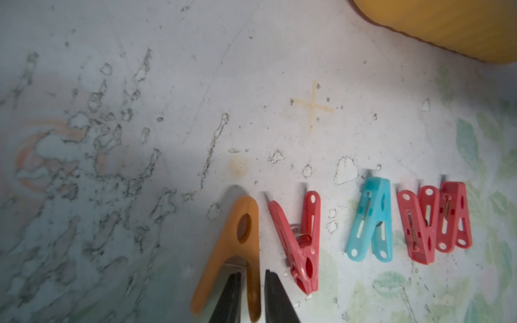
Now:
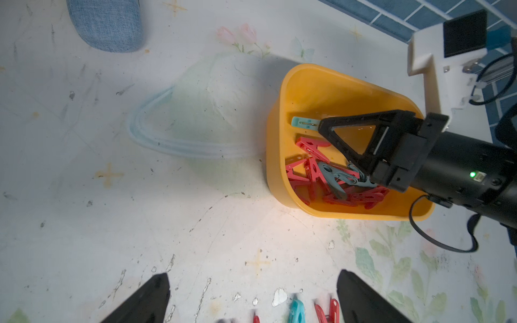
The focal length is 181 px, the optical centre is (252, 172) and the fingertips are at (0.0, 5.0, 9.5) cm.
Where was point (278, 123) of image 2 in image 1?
out of view
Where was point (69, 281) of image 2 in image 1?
out of view
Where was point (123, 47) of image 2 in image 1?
out of view
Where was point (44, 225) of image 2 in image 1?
out of view
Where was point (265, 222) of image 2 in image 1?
[327, 37]
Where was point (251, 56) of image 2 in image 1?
out of view
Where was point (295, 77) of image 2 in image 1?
out of view
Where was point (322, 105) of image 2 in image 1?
out of view
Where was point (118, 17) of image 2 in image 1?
out of view
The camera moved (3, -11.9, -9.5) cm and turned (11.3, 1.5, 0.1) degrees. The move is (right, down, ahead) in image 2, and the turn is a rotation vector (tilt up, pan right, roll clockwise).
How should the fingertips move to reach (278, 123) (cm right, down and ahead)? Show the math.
Same point in image 1: out of view, so can't triangulate
Depth ≈ 19.0 cm
Right of the camera ≈ 2.7 cm
Down from the camera ≈ -4.8 cm
From the fingertips = (right, down, depth) − fingertips = (2.7, -4.8, 19.0) − (0.0, 5.0, 9.5) = (2.7, -9.8, 9.5) cm
Would closing now pinch that exact spot? no
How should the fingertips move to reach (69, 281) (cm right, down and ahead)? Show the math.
Same point in image 1: out of view, so can't triangulate
Depth ≈ 16.0 cm
Right of the camera ≈ -16.3 cm
Down from the camera ≈ 9.1 cm
From the fingertips = (right, down, depth) − fingertips = (-16.3, 9.1, 16.0) − (0.0, 5.0, 9.5) = (-16.3, 4.1, 6.5) cm
Would closing now pinch that exact spot? no
